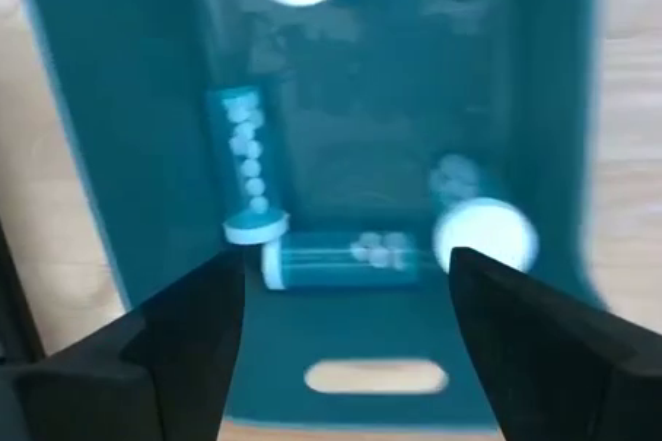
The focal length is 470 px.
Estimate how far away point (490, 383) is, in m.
0.088
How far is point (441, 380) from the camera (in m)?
0.155
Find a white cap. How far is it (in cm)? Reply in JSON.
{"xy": [483, 225], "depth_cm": 13.6}
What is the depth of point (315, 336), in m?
0.180
